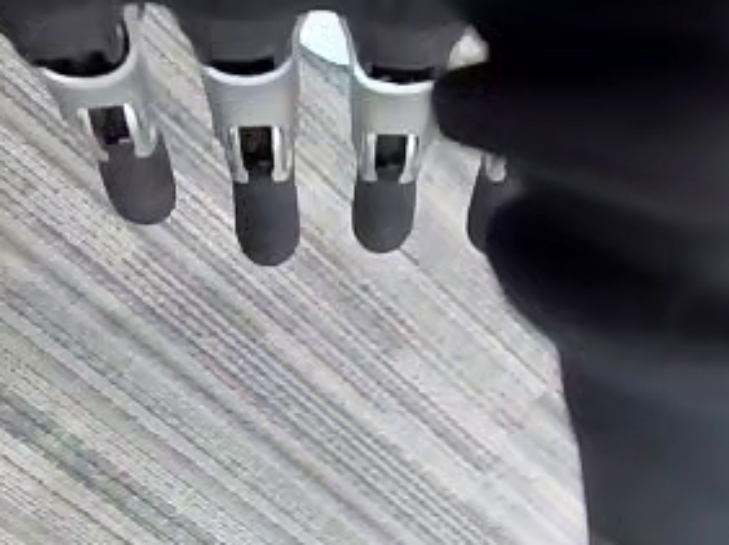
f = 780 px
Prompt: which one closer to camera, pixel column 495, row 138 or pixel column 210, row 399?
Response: Pixel column 495, row 138.

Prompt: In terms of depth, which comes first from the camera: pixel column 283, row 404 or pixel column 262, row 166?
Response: Pixel column 262, row 166.

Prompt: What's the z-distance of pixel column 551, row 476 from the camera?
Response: 627 mm.

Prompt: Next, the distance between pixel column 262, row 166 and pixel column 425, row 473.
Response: 456 mm.

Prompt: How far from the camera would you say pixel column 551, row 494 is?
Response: 627 mm.

